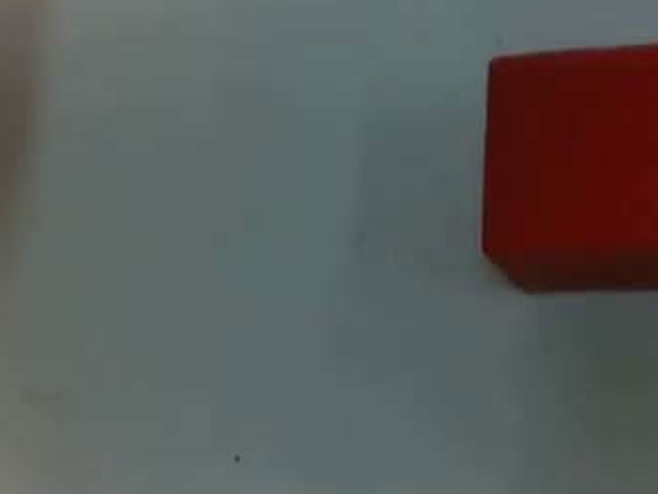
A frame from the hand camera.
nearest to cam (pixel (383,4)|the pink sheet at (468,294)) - No pink sheet in view.
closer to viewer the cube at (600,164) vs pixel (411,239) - The cube at (600,164).
